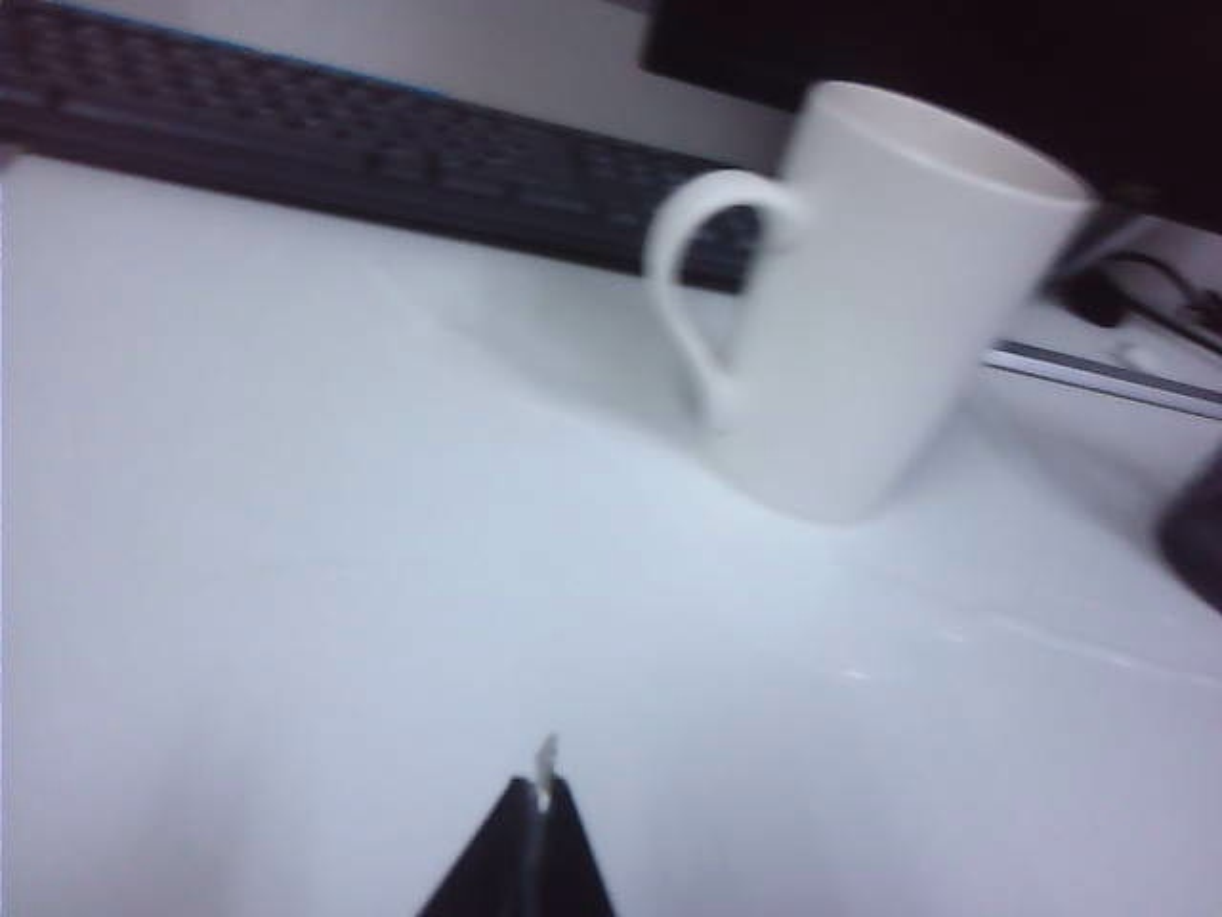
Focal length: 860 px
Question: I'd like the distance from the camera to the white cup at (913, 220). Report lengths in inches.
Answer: approximately 9.0 inches

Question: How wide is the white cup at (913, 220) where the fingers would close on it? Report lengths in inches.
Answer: approximately 4.1 inches

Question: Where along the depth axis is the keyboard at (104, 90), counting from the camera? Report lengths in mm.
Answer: approximately 344 millimeters

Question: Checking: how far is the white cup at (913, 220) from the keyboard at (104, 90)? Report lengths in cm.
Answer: approximately 31.6 centimeters

